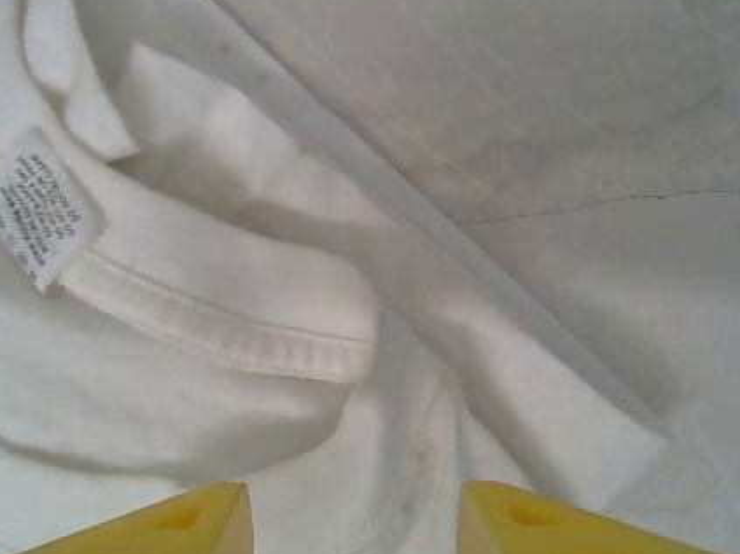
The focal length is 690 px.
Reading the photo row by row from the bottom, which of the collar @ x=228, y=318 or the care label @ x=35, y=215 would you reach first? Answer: The collar
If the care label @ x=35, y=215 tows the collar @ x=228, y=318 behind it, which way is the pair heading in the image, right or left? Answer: Left
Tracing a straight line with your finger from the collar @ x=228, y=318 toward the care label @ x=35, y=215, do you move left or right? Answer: Left
